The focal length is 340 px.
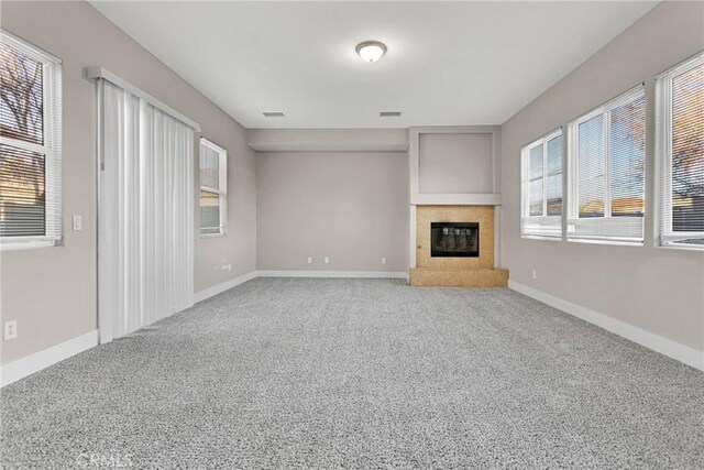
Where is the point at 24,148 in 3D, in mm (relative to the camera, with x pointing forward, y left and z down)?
(2393, 2301, -611)

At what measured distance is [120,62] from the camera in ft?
10.8

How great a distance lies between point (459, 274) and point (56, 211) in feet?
18.0

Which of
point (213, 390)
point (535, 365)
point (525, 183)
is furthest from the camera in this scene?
point (525, 183)

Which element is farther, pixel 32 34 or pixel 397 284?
pixel 397 284

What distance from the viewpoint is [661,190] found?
2883 millimetres

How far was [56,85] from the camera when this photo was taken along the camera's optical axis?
2.63 meters

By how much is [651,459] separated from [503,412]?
0.61 metres

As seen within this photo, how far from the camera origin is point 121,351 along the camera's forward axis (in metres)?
2.80

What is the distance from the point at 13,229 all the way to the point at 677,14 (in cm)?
520

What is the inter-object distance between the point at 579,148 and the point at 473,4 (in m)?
2.34

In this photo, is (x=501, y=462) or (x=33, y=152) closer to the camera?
(x=501, y=462)

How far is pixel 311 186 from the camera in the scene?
7.36 m

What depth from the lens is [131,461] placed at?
4.74ft

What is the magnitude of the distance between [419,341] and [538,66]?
3.50m

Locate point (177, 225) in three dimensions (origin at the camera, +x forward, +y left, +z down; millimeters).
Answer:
(4141, 2122, -120)

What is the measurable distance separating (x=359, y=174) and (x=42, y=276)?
564cm

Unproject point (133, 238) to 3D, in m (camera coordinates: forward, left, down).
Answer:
(3.38, 2.17, 0.03)

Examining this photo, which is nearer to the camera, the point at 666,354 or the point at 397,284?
the point at 666,354

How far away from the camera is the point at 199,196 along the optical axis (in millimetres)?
4852

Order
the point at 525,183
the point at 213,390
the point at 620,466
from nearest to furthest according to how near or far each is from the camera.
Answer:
the point at 620,466, the point at 213,390, the point at 525,183

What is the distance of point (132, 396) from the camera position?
2.01 meters

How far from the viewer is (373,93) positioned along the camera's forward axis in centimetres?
488
